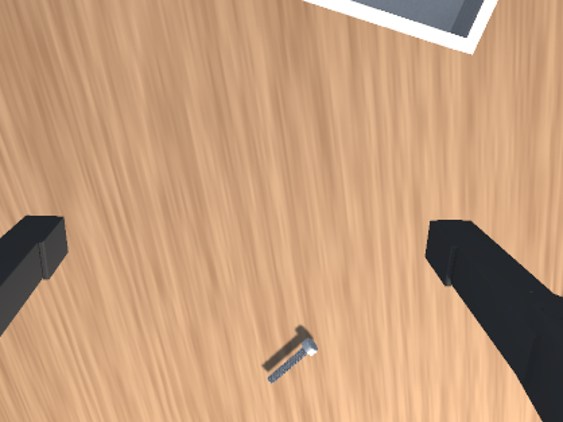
Input: How far must I push the gripper forward so the fingertips line up with the bolt near 291,362 (centimeters)?
Output: about 7.1 cm
Input: How far must you still advance to be level with the spot at pixel 15,38 (centimeters)?
Output: about 7.1 cm
Input: Shift needed to aim at the bolt near 291,362, excluding any forward motion (centimeters)?
Output: 2.4 cm right; 10.3 cm down
Input: Is the spot at pixel 100,229 positioned to the left or right of the gripper in this frame?
Output: left
Input: Which way should you move, and how far in each direction, so you point directly at the spot at pixel 15,38 (centimeters)?
Output: 9.0 cm left; 4.8 cm up
Input: how much distance between gripper fingers and the spot at pixel 23,401
Use centimeters.
Output: about 19.0 cm
Input: how far away is the spot at pixel 100,229 from the camera in this shot
Use centimeters.
Output: about 22.2 cm
